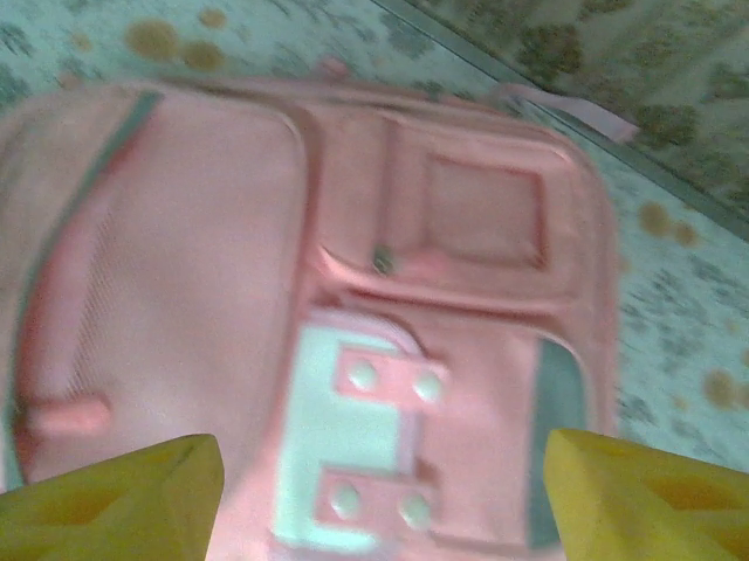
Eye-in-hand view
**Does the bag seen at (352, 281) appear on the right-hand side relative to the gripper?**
No.

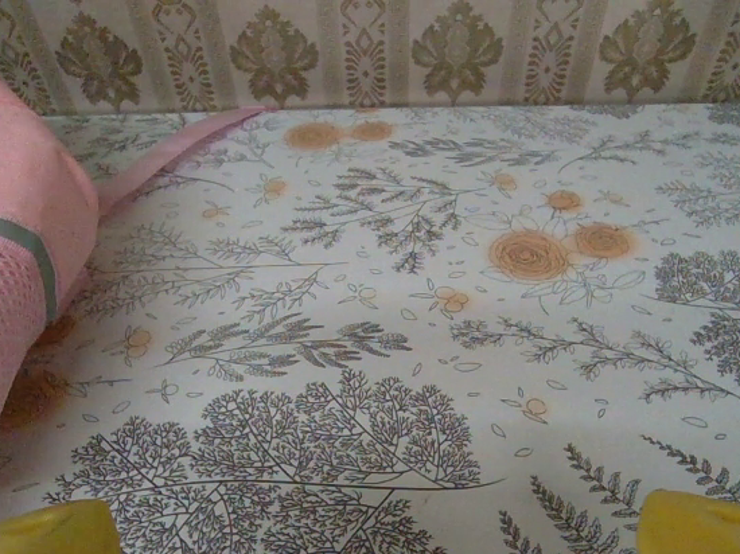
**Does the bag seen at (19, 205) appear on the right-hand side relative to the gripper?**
No.

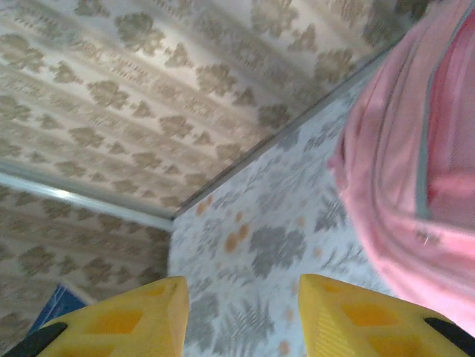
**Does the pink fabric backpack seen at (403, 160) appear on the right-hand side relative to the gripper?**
Yes.

